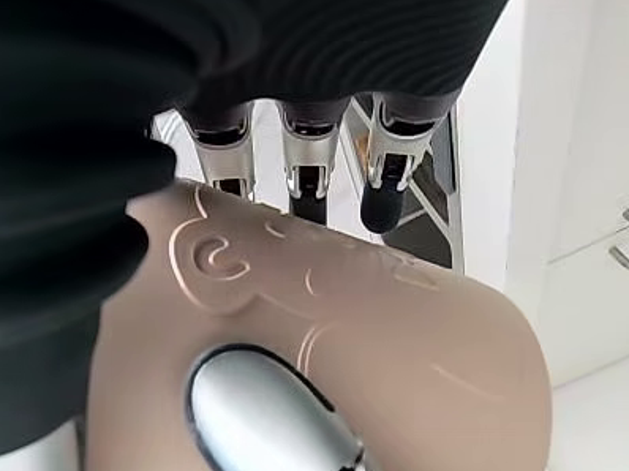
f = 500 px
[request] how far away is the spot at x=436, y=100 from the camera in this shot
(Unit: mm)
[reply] 112 mm
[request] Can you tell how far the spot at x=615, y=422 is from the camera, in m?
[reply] 0.837 m
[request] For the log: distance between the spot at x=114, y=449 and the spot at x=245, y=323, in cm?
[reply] 3.5 cm
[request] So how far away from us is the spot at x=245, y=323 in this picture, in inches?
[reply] 4.0 in
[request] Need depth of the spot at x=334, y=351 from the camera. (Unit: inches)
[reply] 4.2 in
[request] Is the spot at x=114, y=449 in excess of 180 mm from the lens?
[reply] No
